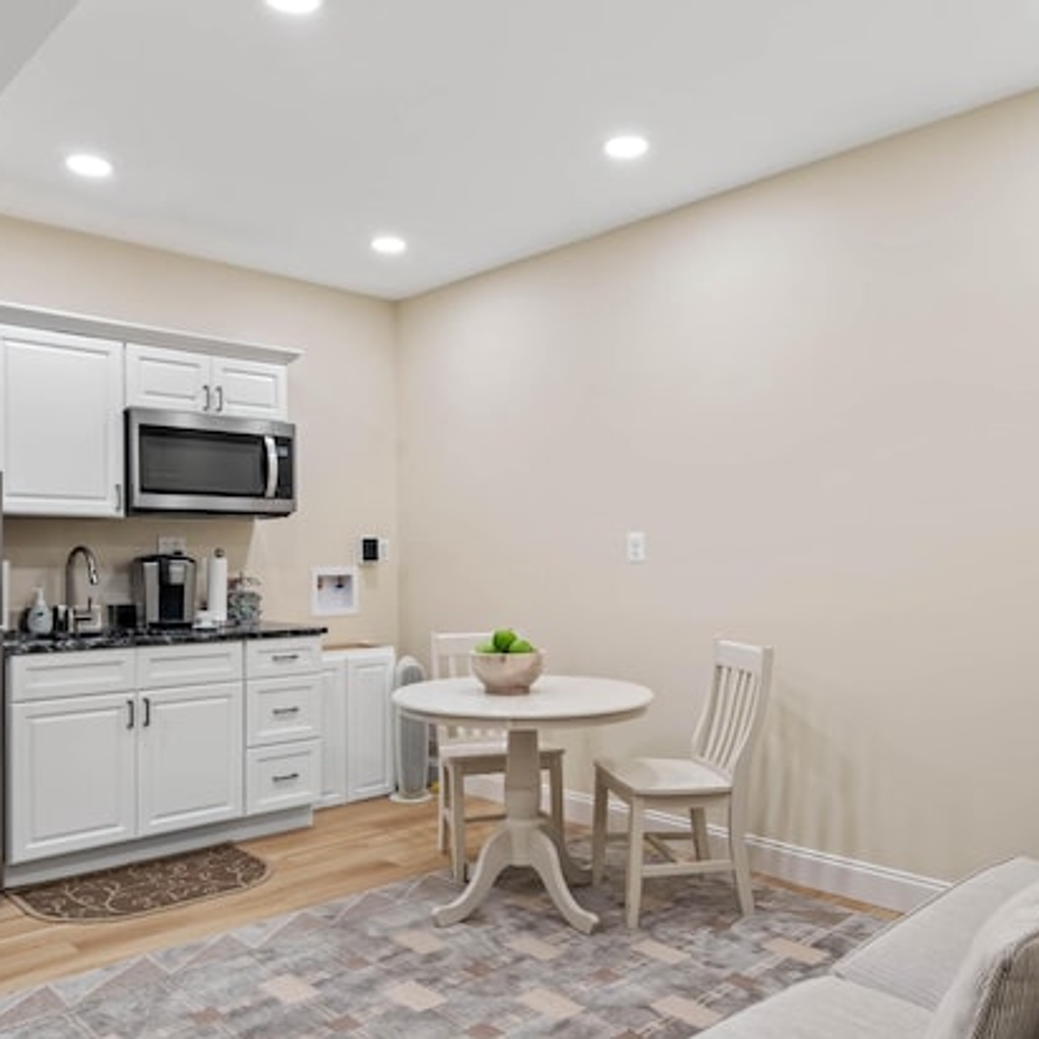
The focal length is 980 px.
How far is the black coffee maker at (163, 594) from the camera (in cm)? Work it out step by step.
Edge pixels: (163, 553), (163, 629)
True span ≈ 33.7 cm
Span in pixels = 629 − 553 = 76 px
Distance from the camera = focal length × true span / span in pixels = 980 × 33.7 / 76 = 434.6 cm
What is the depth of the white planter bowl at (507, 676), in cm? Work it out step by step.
Edge pixels: (473, 674), (541, 673)
True span ≈ 23.2 cm
Span in pixels = √((541 − 473)² + (674 − 673)²) = 68 px
Distance from the camera = focal length × true span / span in pixels = 980 × 23.2 / 68 = 334.4 cm
